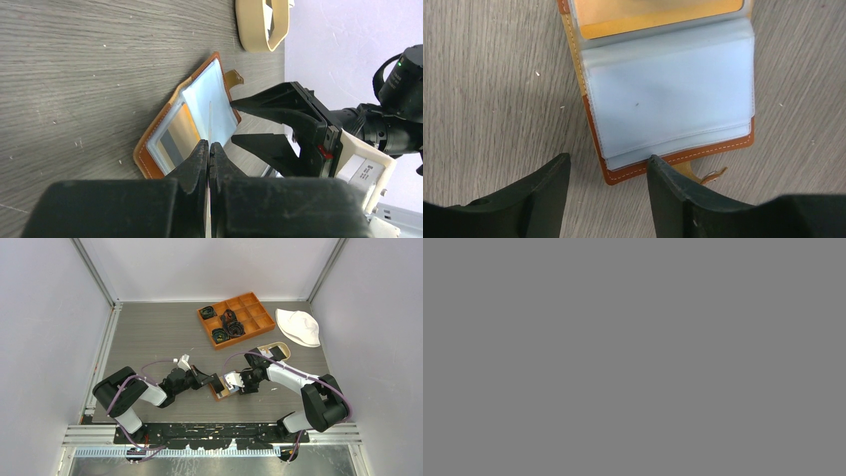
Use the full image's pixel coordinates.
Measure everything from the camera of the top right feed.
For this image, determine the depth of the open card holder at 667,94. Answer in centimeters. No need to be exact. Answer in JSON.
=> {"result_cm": 13}
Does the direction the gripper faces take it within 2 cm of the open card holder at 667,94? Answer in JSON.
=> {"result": false}
